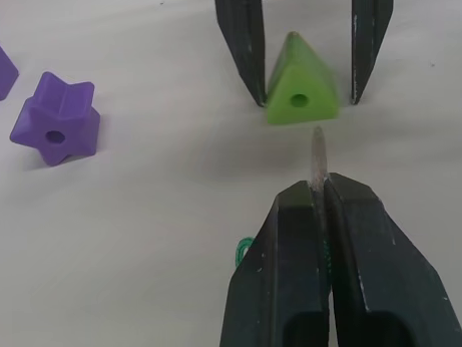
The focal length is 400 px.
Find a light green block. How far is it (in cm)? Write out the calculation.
Location: (302, 94)
Opposite edges: (303, 39), (303, 121)
Size in pixels = 121 - 39 = 82 px
Physical size ≈ 3.8 cm
Depth = focal length · physical size / size in pixels = 400 · 3.8 / 82 = 18.5 cm
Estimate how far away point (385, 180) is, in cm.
14.2
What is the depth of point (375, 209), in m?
0.076
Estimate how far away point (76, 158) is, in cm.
17.9
